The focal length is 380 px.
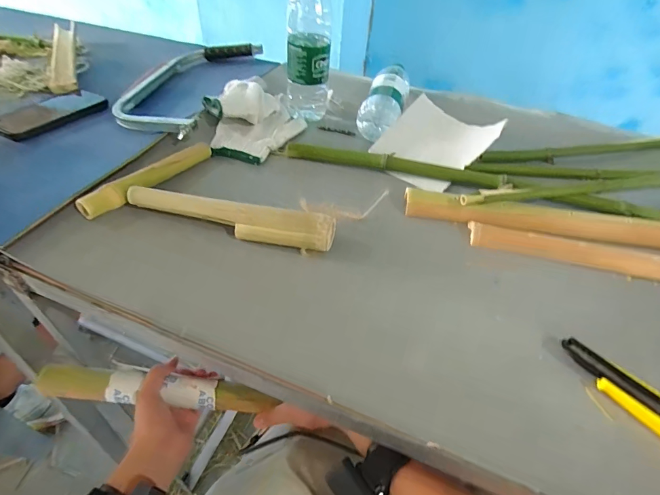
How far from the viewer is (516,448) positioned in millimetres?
285

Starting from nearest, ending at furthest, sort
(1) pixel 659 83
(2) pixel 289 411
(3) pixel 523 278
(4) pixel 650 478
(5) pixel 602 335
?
(4) pixel 650 478
(5) pixel 602 335
(3) pixel 523 278
(2) pixel 289 411
(1) pixel 659 83

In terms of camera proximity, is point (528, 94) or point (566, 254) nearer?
point (566, 254)

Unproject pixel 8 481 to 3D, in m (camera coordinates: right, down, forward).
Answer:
(-0.779, 0.568, 0.927)

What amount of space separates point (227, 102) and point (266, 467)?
0.483 meters

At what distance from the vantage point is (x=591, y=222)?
0.456 metres

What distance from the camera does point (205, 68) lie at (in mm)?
744

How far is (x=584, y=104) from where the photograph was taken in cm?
108.6

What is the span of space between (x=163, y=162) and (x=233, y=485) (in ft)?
1.320

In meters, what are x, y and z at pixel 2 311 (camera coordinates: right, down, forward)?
(-0.342, 0.067, 0.399)

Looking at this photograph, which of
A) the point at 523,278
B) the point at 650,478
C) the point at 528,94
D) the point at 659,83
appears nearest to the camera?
the point at 650,478

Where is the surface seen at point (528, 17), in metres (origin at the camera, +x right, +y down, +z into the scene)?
(0.549, -0.636, 1.054)

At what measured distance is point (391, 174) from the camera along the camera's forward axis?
20.56 inches

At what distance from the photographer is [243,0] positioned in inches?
42.71

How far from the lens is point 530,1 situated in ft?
3.387

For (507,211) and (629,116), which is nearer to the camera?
(507,211)

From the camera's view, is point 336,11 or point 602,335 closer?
point 602,335

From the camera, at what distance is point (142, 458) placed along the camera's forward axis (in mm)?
409

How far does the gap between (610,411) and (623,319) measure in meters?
0.117

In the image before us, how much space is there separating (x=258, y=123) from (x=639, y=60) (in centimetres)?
103.5

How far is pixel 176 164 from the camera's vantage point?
0.483 meters

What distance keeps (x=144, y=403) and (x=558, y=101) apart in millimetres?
1266

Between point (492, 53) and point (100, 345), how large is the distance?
1.244 m
